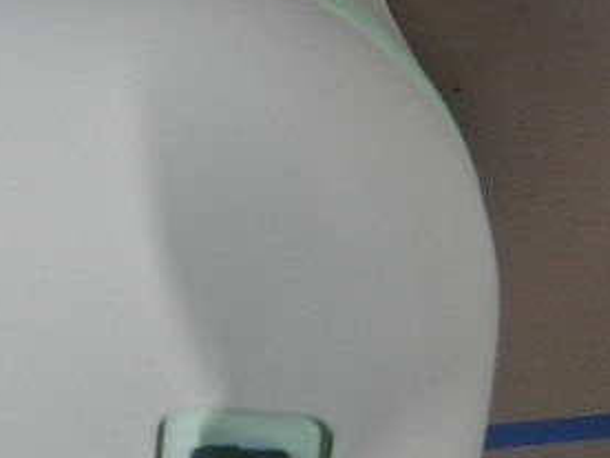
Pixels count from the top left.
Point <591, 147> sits 332 millimeters from the camera.
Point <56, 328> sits 145 millimeters from the camera.
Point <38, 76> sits 134 millimeters from the camera.
